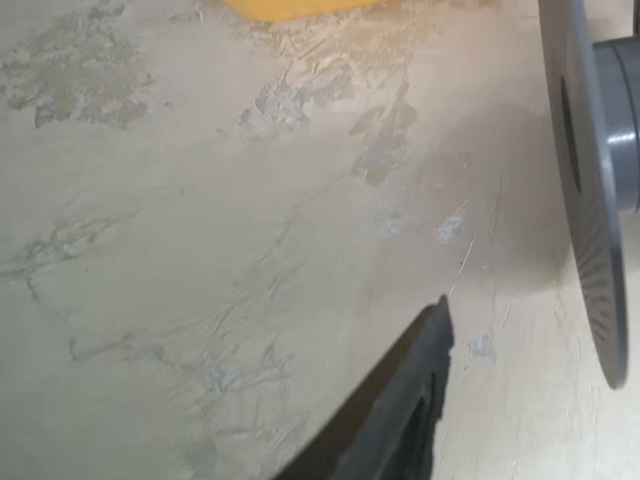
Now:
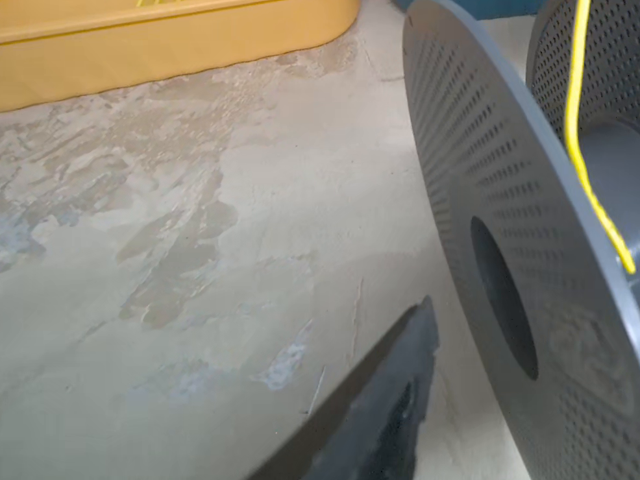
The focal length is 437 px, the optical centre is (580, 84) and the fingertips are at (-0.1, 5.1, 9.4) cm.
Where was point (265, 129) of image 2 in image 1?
[436, 50]
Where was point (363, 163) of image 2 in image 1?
[506, 86]
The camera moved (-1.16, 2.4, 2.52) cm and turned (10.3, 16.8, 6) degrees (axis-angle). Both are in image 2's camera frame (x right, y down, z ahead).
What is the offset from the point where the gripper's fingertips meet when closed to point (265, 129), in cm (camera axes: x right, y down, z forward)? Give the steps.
Match in image 1: (436, 50)
Lens distortion: small, but non-square pixels can throw off triangulation
Depth ≈ 26.9 cm
Right of the camera ≈ -19.4 cm
Down from the camera ≈ 2.6 cm
Offset = (right, down, depth) - fingertips = (-19.4, 2.6, 26.9) - (-0.1, 5.1, 9.4) = (-19.3, -2.5, 17.5) cm
Would the fingertips close on that exact spot? no
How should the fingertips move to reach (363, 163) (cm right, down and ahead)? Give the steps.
Match in image 1: (506, 86)
Lens distortion: small, but non-square pixels can throw off triangulation
Depth ≈ 27.2 cm
Right of the camera ≈ -13.5 cm
Down from the camera ≈ 4.6 cm
Offset = (right, down, depth) - fingertips = (-13.5, 4.6, 27.2) - (-0.1, 5.1, 9.4) = (-13.4, -0.5, 17.8) cm
Would the fingertips close on that exact spot? no
